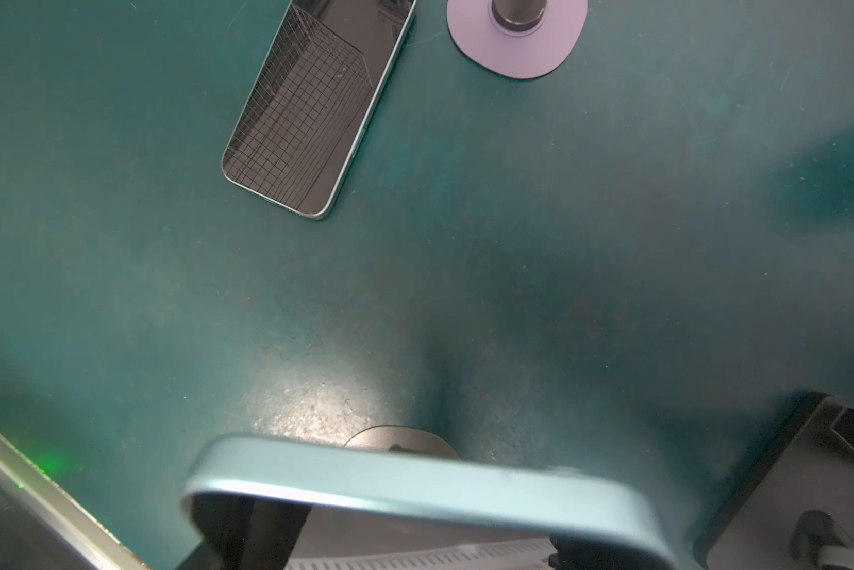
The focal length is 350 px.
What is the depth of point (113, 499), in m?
0.201
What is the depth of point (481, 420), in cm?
20.0
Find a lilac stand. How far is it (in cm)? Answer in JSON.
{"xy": [529, 54], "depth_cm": 21.3}
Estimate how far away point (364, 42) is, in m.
0.213
